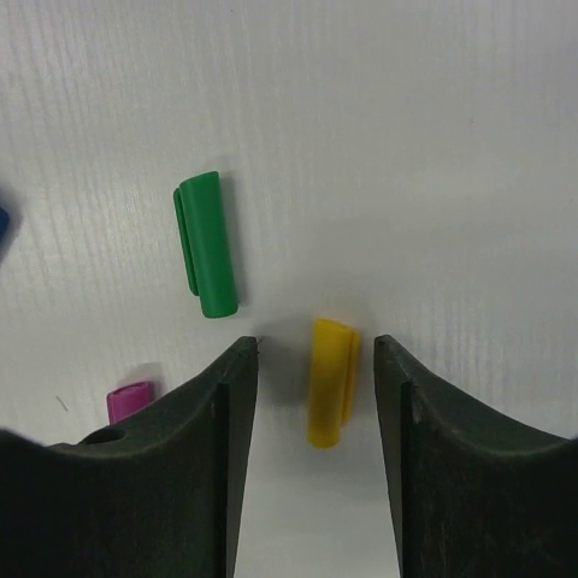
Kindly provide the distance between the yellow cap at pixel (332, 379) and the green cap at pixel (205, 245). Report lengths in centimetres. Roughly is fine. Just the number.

6

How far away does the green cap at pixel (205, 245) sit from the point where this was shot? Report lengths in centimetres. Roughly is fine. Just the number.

14

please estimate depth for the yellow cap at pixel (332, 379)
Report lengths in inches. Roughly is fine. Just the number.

6

